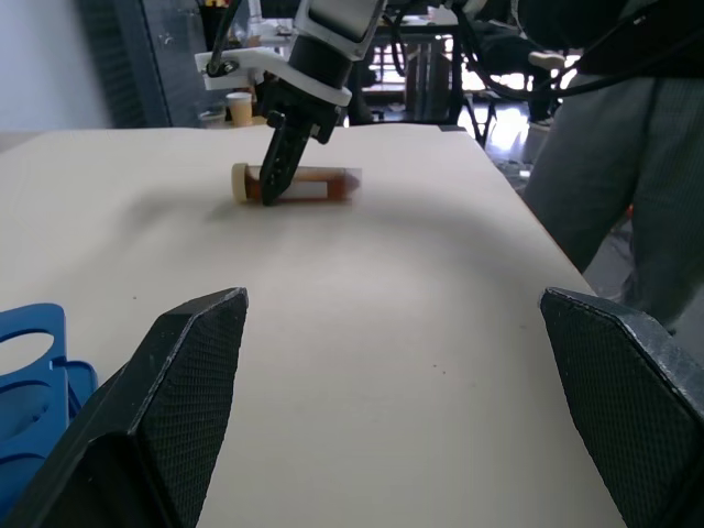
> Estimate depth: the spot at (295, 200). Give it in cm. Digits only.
39.3
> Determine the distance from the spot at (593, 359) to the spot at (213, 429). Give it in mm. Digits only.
71
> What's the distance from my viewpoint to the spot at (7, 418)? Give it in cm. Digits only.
14.3
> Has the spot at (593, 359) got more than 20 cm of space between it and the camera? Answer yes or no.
No.
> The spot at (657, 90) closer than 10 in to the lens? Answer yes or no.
No.
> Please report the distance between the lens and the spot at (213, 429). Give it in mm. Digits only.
78
